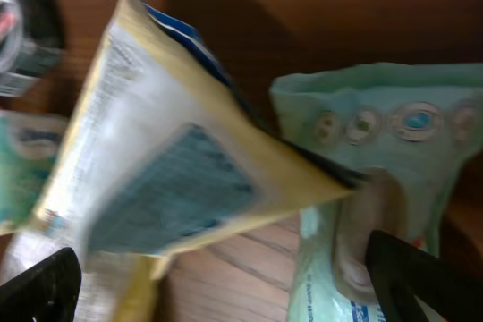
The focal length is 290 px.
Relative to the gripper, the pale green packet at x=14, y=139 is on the left.
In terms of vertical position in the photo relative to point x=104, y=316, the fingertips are further up.
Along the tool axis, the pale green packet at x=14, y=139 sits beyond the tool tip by 8.5 cm.
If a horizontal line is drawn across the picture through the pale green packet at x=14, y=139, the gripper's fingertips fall below it.
